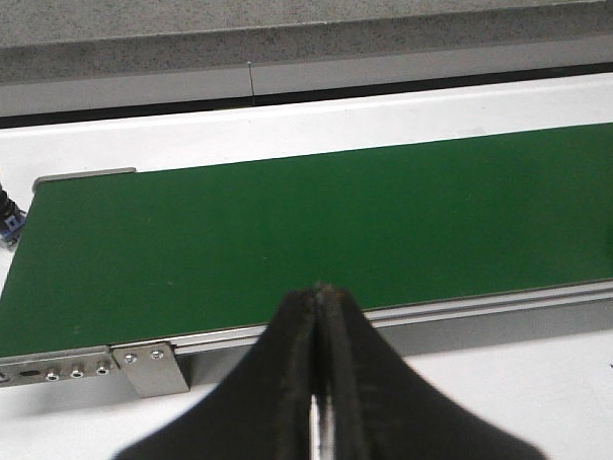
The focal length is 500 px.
Checking pixel [145, 250] against pixel [12, 24], the one with less depth is pixel [145, 250].
Checking pixel [385, 370] against pixel [497, 264], the one with less depth is pixel [385, 370].
Checking pixel [27, 457] against pixel [375, 112], the one with less depth is pixel [27, 457].
A string stretched from pixel [145, 250] to pixel [497, 264] would measure twenty-four centimetres.
The z-distance from the camera to pixel [255, 218] is thirty-six centimetres.
